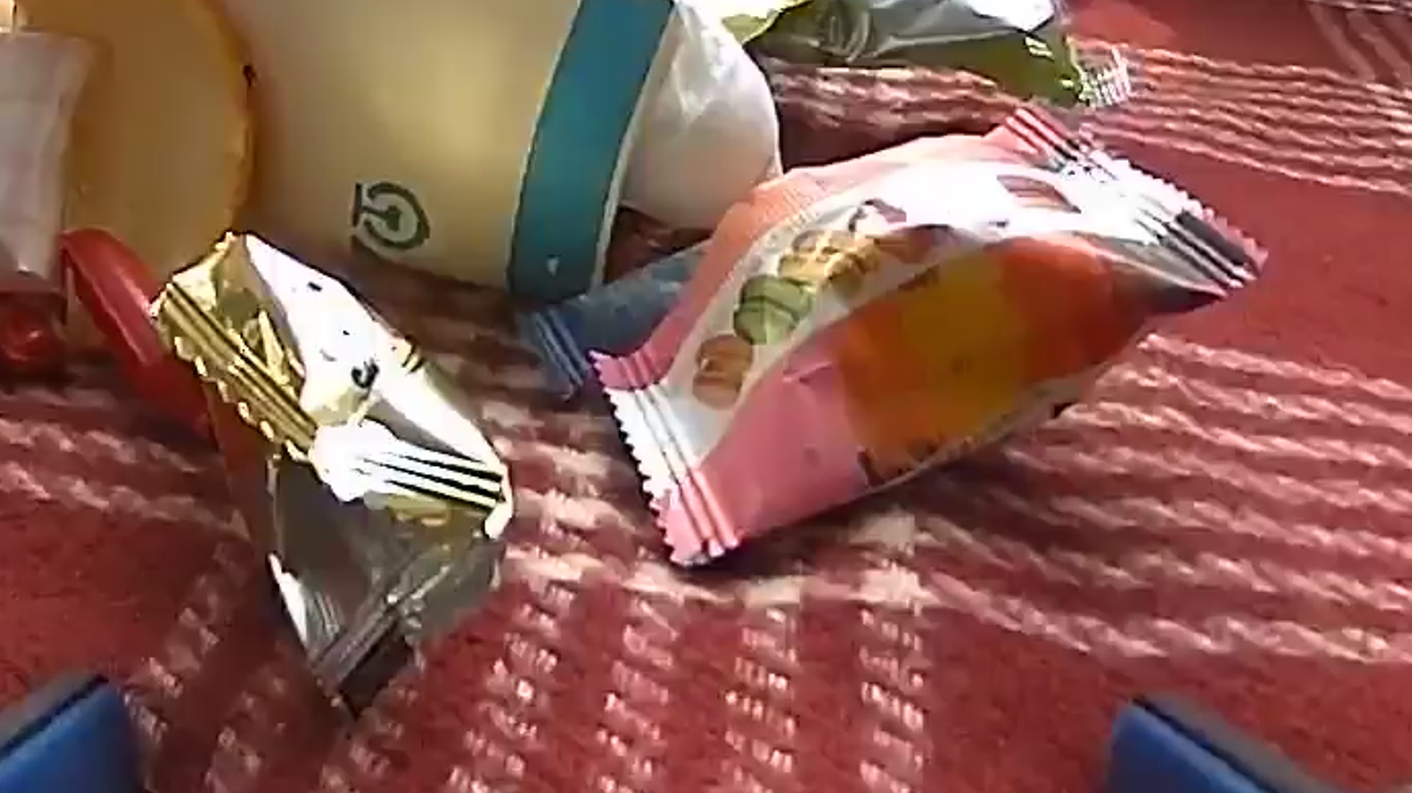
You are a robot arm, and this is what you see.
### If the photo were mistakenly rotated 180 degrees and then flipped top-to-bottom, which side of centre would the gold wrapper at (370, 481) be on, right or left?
Right

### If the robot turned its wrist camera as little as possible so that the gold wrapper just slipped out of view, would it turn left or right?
Right

